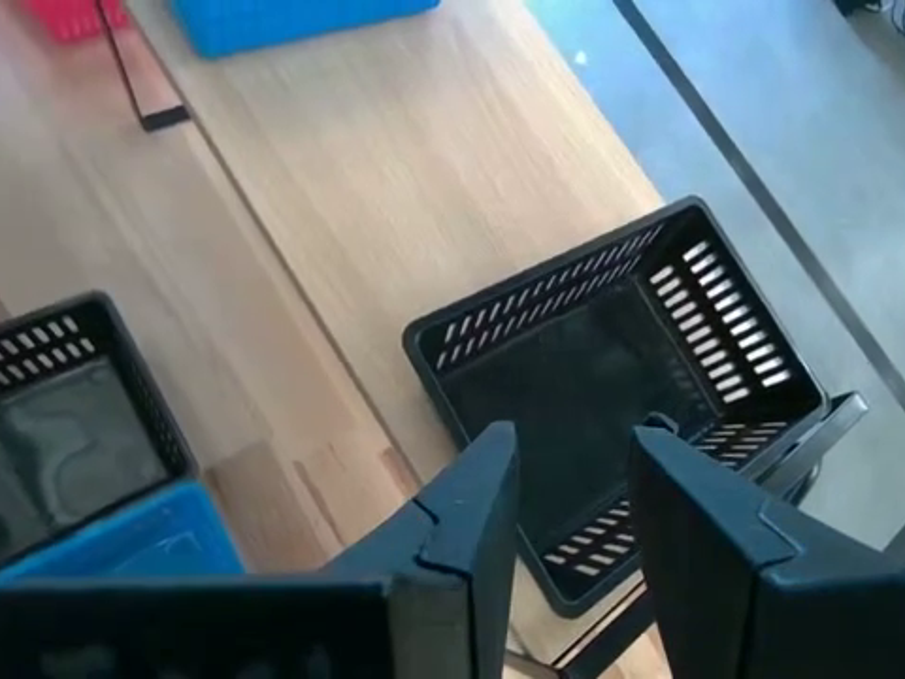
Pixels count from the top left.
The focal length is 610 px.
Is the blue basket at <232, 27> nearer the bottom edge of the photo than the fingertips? no
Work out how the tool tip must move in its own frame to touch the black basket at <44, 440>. left by 26.8 cm / down by 10.9 cm / forward by 19.1 cm
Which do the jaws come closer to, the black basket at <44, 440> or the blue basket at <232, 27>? the blue basket
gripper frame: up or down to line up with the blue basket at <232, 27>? up
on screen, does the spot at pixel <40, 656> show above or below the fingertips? below
